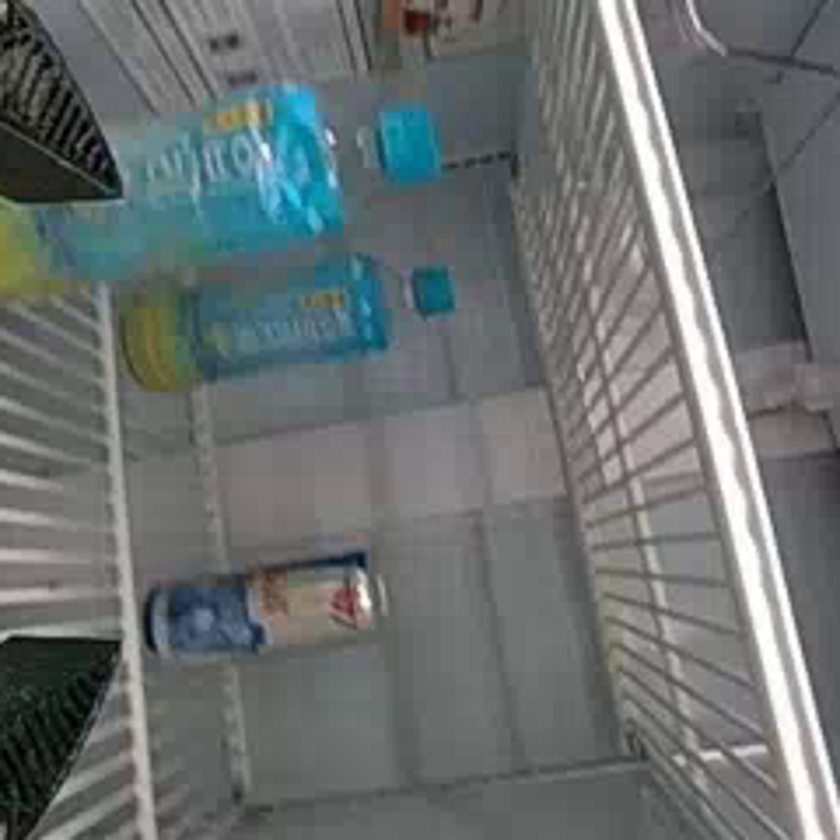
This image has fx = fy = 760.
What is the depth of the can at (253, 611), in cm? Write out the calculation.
Real size ≈ 13.3 cm
Endpoints: (144, 629), (380, 592)
Apparent size = √((380 − 144)² + (629 − 592)²) = 239 px
Distance from the camera = focal length × real size / apparent size = 760 × 13.3 / 239 = 42.3 cm
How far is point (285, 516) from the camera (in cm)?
59.1
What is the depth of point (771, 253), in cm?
59.1
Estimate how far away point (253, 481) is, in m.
0.597
